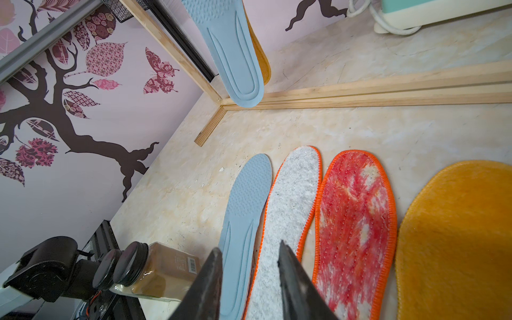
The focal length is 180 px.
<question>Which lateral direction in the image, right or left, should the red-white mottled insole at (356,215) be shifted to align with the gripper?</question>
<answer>Left</answer>
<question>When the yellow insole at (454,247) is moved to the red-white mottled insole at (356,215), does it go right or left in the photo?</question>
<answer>Left</answer>
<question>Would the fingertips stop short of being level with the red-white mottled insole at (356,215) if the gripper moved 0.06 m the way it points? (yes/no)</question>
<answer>Yes</answer>
